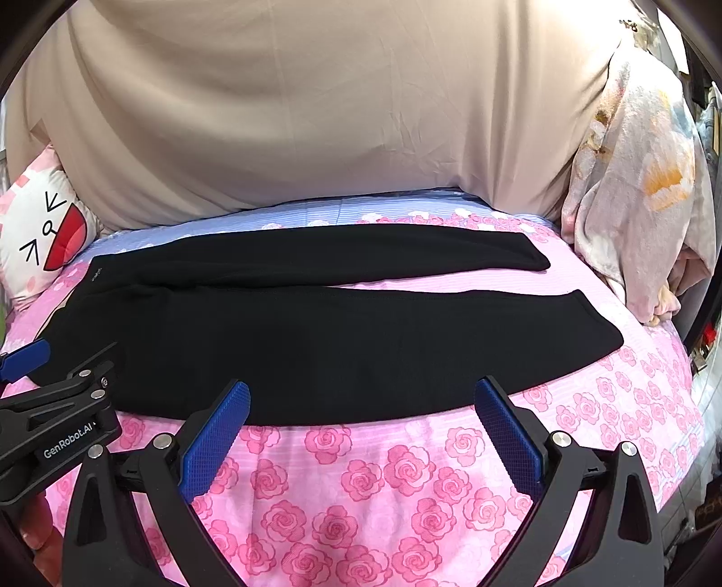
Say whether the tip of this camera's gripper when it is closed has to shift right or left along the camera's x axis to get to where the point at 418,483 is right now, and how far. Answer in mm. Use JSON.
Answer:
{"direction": "right", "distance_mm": 43}

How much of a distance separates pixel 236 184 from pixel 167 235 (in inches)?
7.90

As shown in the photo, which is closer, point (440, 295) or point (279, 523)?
point (279, 523)

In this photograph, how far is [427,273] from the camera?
33.9 centimetres

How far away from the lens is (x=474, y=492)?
16.5 cm

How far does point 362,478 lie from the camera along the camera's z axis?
182 millimetres

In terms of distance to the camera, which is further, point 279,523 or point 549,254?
point 549,254

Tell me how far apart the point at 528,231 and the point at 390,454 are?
492 mm

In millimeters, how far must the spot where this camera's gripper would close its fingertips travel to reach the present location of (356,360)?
130

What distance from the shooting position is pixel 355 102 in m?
0.379

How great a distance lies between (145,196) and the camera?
1.552ft

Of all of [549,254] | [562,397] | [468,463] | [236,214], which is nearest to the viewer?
[468,463]

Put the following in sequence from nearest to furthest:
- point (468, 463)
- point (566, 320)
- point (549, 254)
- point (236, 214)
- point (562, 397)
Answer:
point (468, 463), point (562, 397), point (566, 320), point (549, 254), point (236, 214)

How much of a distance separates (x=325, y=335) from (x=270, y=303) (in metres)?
0.081

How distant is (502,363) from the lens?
25.3 centimetres

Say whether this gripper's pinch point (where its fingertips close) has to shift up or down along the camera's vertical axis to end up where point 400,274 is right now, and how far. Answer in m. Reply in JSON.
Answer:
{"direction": "up", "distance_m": 0.070}

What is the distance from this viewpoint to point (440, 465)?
18.7 cm

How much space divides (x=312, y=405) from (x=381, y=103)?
465 mm

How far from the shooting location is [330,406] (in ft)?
0.735

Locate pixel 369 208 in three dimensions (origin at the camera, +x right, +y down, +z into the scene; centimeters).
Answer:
(1.4, -16.4, 46.9)

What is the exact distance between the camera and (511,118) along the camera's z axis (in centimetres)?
42.4

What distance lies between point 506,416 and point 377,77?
0.493 metres

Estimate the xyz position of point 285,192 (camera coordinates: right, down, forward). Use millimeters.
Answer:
(-161, -233, 540)

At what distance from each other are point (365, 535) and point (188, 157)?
64.5 centimetres

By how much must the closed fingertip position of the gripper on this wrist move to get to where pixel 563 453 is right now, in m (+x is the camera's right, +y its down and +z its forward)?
(0.058, 0.007, -0.073)

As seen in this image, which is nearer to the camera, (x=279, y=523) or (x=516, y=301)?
(x=279, y=523)

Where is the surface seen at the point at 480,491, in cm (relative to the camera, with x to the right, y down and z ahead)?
(9.3, 14.7, 16.5)
